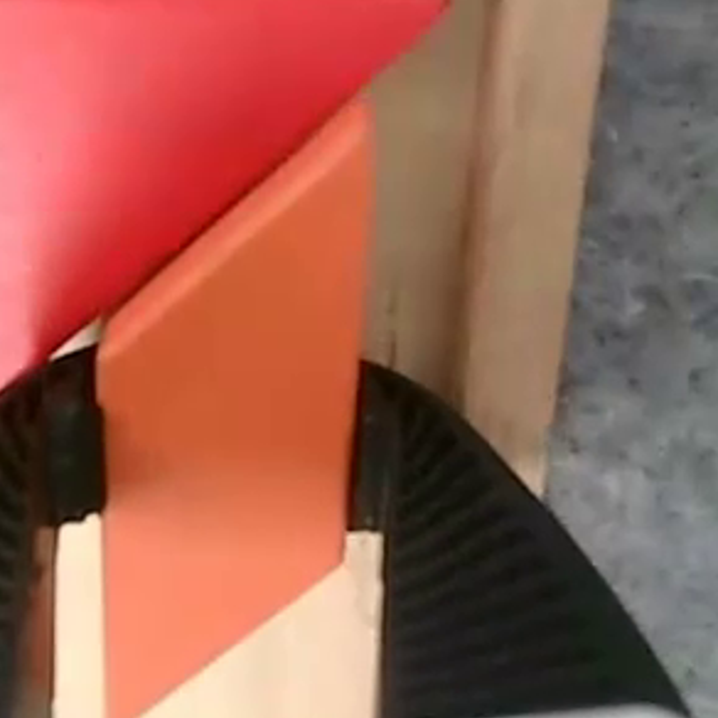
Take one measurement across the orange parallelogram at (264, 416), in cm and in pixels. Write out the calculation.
Actual size: about 2.6 cm
Edge pixels: (101, 406), (353, 422)
Apparent size = sqrt((353 - 101)^2 + (422 - 406)^2) = 253 px
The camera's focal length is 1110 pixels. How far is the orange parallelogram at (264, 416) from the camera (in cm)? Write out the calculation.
Distance from the camera = focal length * actual size / apparent size = 1110 * 2.6 / 253 = 11.4 cm
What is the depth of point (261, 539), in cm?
11.8
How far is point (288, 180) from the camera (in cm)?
10.6
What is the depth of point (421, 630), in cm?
8.7
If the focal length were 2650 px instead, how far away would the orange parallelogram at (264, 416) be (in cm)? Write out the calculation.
Distance from the camera = focal length * actual size / apparent size = 2650 * 2.6 / 253 = 27.2 cm
